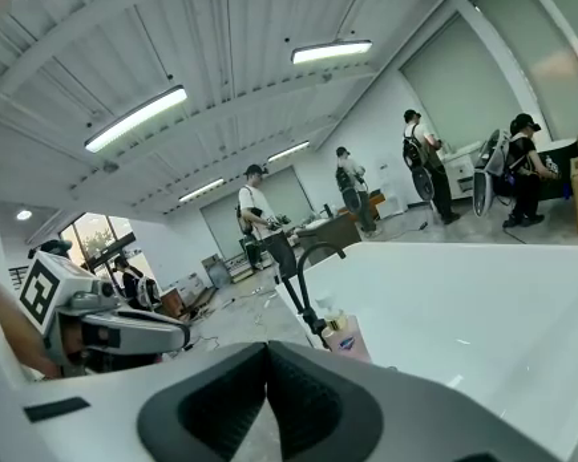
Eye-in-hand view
[request] how far is it the surface at (x=311, y=278) to the surface at (x=299, y=69)
Answer in a sentence.
[reply] The distance of the surface at (x=311, y=278) from the surface at (x=299, y=69) is about 3.14 m.
[request] how far is it the surface at (x=118, y=183) to the surface at (x=199, y=124)
Answer in a sentence.
[reply] The distance of the surface at (x=118, y=183) from the surface at (x=199, y=124) is about 1.93 m.
[request] how far is it the surface at (x=375, y=283) to the surface at (x=435, y=286)
Answer in a sentence.
[reply] The distance of the surface at (x=375, y=283) from the surface at (x=435, y=286) is about 0.52 m.
[request] Tell me whether the surface at (x=375, y=283) is closer to the camera than the surface at (x=199, y=124). (Y/N)
[reply] Y.
[request] What distance separates the surface at (x=311, y=278) from the camera? Answer in a sentence.
[reply] The camera depth at the surface at (x=311, y=278) is 1.45 m.
[request] Say the depth of the surface at (x=118, y=183). Answer in a sentence.
[reply] The surface at (x=118, y=183) has a depth from the camera of 2.91 m.
[request] Depth-wise, which is further back, the surface at (x=270, y=323) or the surface at (x=435, y=286)? Answer in a sentence.
[reply] Between the surface at (x=435, y=286) and the surface at (x=270, y=323), the one that lies farther from the camera is the surface at (x=270, y=323).
